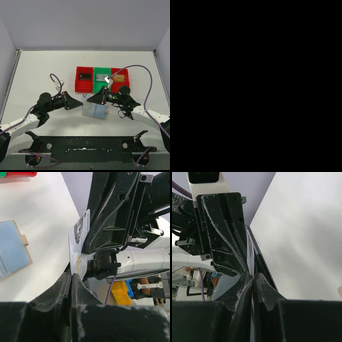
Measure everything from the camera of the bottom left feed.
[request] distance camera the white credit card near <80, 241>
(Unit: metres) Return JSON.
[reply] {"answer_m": 0.152}
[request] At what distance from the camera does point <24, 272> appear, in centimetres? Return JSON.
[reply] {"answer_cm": 32.7}
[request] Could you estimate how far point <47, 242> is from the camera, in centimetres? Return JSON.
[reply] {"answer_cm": 43.0}
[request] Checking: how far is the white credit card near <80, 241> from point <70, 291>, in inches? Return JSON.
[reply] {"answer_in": 2.4}
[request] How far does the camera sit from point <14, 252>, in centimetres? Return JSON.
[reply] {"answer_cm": 30.3}
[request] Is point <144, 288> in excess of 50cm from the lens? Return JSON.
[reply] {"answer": true}
